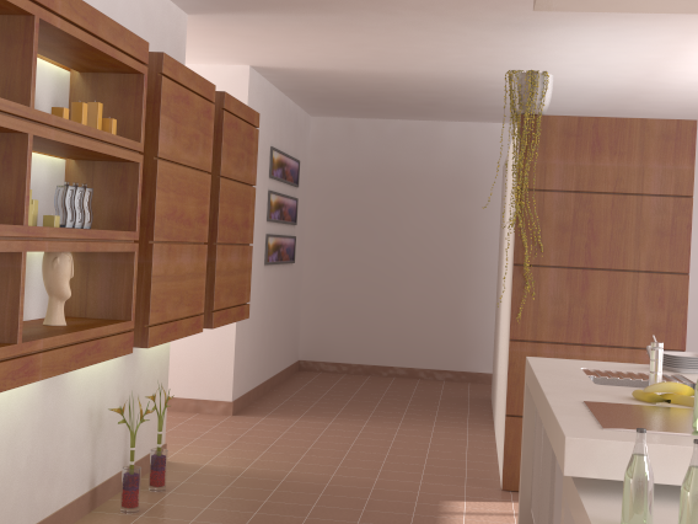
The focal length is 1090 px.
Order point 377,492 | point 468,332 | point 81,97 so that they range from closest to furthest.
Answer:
point 81,97 < point 377,492 < point 468,332

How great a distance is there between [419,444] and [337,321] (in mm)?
3721

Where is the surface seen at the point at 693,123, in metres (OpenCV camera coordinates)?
(1.78, -0.72, 5.72)

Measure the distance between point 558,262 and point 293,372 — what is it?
4.96 meters

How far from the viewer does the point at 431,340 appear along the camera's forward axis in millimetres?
10591

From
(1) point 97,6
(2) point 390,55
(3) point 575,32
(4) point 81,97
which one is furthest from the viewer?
(2) point 390,55

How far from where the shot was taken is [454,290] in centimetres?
1057

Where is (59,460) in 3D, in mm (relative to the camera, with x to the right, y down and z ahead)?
(-1198, 821, 4486)

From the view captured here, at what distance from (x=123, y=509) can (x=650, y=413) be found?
2575 millimetres

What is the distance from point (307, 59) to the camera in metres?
7.36

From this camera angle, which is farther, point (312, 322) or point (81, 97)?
point (312, 322)

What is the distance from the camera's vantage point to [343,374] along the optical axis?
10592 mm

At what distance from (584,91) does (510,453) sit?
135 inches

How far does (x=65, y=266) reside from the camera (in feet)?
12.2

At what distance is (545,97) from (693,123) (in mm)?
769

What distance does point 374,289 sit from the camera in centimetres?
1065

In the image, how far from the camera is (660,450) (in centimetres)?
280

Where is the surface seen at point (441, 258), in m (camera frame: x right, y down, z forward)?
(0.89, -0.03, 10.58)

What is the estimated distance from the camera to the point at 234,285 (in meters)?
5.91

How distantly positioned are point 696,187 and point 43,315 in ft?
25.2

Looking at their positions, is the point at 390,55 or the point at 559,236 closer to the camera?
the point at 559,236

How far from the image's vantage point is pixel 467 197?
34.6ft

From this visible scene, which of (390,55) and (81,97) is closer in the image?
(81,97)
